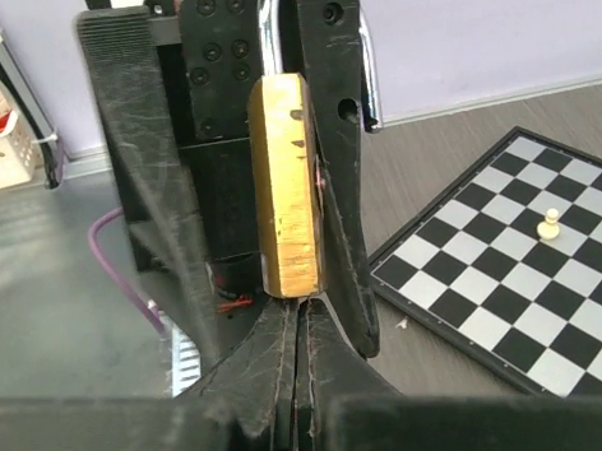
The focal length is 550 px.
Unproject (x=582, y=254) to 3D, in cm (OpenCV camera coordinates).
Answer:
(28.2, 2.9, 54.5)

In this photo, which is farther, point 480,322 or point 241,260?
point 480,322

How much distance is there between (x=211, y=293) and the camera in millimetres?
160

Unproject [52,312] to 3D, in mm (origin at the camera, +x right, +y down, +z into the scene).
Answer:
(-274, 97, 608)

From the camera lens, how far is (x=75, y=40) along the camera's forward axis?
694mm

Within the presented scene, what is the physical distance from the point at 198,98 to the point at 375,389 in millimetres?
141

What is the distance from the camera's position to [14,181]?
2.516 feet

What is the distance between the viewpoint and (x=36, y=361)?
1.854 feet

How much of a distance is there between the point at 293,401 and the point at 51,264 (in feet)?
2.155

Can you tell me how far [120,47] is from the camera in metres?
0.169

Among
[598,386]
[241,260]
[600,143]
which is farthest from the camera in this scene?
[600,143]

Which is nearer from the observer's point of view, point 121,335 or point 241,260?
point 241,260

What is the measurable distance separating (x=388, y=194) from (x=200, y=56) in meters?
0.498

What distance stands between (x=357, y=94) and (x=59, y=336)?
1.669 ft

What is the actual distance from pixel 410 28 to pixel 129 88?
664 mm

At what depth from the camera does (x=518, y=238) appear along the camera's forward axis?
22.43 inches

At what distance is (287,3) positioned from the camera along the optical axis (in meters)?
0.186

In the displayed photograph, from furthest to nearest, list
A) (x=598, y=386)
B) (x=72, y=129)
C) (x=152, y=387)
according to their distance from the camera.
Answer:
(x=72, y=129), (x=152, y=387), (x=598, y=386)

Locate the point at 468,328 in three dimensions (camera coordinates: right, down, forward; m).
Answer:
(0.155, 0.095, 0.504)

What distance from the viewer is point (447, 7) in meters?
0.747

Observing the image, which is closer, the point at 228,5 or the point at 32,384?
the point at 228,5

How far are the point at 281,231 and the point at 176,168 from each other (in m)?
0.058

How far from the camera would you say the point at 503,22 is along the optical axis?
77.5 cm
